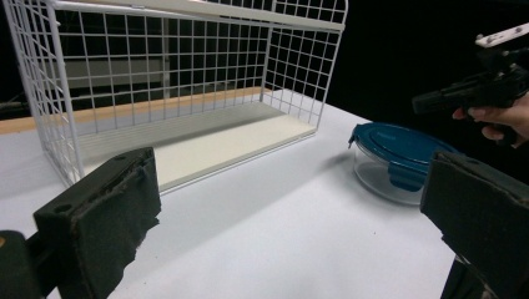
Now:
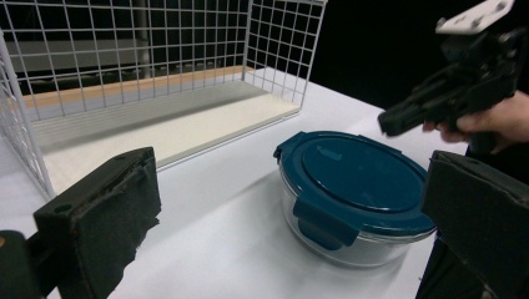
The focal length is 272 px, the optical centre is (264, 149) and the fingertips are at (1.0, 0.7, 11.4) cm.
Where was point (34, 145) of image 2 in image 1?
[78, 159]
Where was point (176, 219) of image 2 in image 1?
[199, 232]
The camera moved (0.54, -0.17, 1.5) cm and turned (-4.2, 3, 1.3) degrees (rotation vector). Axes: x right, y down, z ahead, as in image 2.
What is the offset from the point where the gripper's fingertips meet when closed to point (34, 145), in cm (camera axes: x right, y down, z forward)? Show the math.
Same point in image 1: (78, 159)
Lens distortion: small
Corrected for the turn = (78, 159) rotated by (4.2, -3, -1.3) degrees = (56, 144)
Shift in x = 56 - 34 = 22 px
Pixels from centre = 56 - 264 = -208 px
Depth = (focal length · move right - pixels from centre · move ahead) / shift = (272 · 0.54 - (-208) · 1.5) / 22 = (146.88 - (-312)) / 22 = 458.88 / 22 = 20.9 cm
Right of the camera ≈ -17.9 cm
Down from the camera ≈ -0.4 cm
From the fingertips = (right, down, depth) - fingertips = (-17.9, -0.4, 20.9) - (1.0, 0.7, 11.4) = (-18.9, -1.1, 9.5) cm
Between the fingers? no
